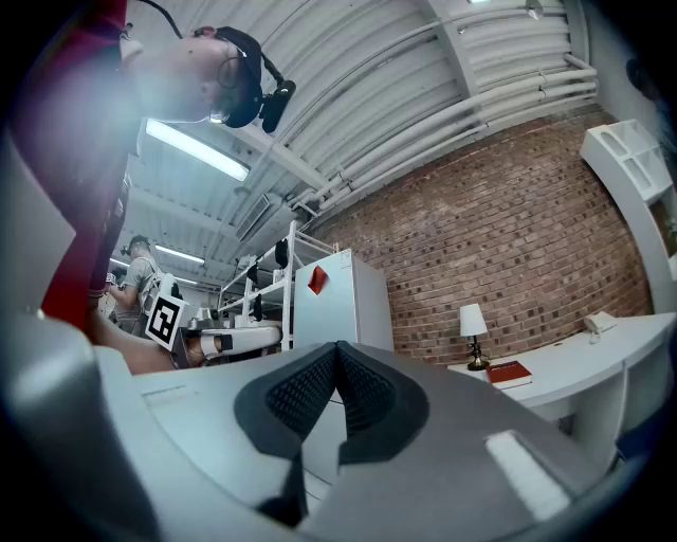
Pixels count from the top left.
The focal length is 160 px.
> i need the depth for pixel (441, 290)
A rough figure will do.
roughly 1.1 m
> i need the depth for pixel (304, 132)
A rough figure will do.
roughly 1.4 m
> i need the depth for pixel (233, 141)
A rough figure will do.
roughly 1.3 m
